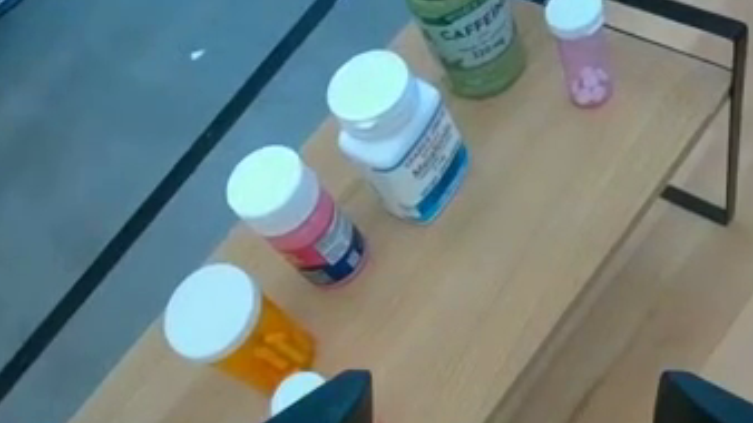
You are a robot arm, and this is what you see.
Q1. A person stands opposite the camera, facing it. Is 'reach left from the small pink bottle @ (578, 5)' the right advice for getting the white cap @ (214, 303)?
A1. No.

Q2. To stack the translucent white bottle @ (399, 139) on top of the small pink bottle @ (578, 5), which way across the picture must the translucent white bottle @ (399, 139) be moved, left or right?
A2. Right.

Q3. Pushing the translucent white bottle @ (399, 139) in a straight line until it touches the white cap @ (214, 303): which way does the translucent white bottle @ (399, 139) travel in the camera's view, right or left?
A3. Left.

